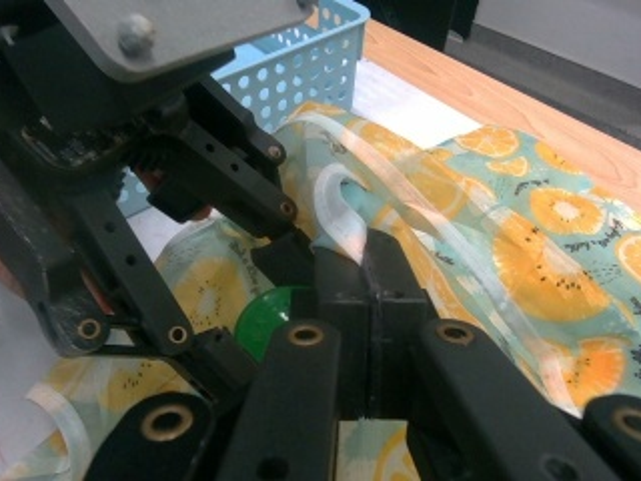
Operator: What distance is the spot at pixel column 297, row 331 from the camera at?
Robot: 3.6 in
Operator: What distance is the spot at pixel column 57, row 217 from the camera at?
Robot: 3.5 in
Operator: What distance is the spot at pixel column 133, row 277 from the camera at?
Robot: 3.6 in
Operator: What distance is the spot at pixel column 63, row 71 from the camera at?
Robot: 3.1 in
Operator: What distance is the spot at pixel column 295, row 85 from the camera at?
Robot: 12.8 in
